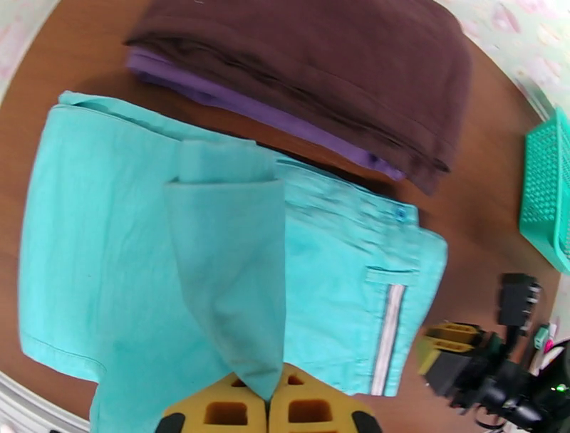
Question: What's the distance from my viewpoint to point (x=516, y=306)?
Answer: approximately 18.8 cm

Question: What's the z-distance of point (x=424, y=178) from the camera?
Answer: approximately 25.3 cm

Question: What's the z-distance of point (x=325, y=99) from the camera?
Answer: approximately 22.6 cm

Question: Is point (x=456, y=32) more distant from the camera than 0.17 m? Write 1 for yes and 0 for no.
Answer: 1

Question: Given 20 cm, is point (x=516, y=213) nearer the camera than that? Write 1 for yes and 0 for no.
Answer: 0

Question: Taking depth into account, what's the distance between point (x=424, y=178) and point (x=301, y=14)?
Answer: approximately 19.3 cm

